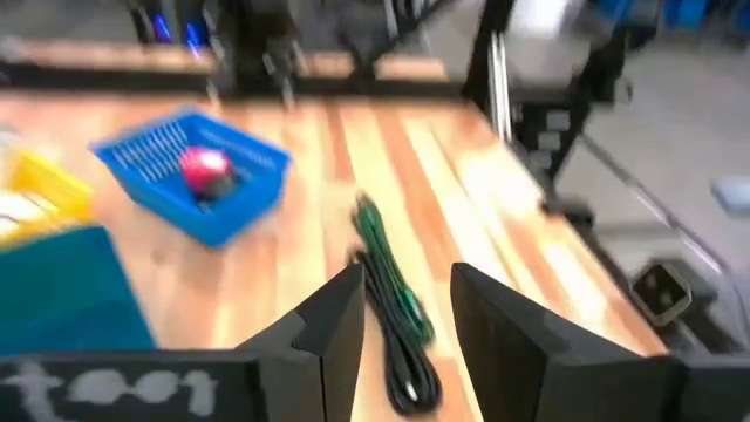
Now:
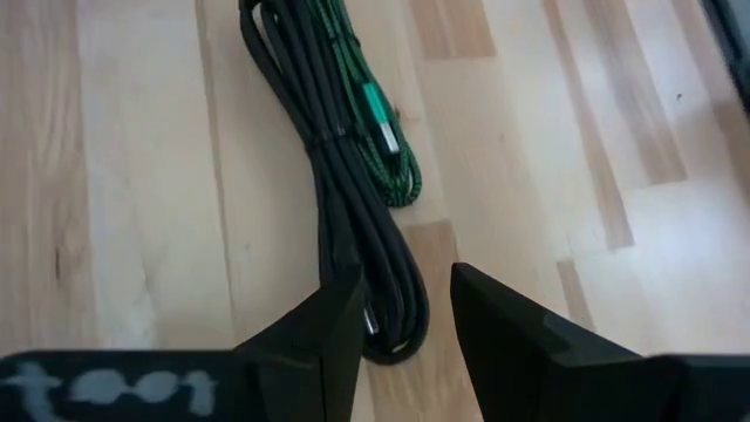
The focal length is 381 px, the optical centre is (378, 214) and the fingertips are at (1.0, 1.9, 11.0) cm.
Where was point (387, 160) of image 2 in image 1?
[418, 324]
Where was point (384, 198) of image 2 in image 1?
[417, 340]
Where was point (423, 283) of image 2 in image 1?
[439, 378]
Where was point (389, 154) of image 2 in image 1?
[419, 321]
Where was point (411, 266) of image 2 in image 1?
[433, 371]
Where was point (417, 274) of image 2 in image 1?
[435, 374]
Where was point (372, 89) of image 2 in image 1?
[409, 293]
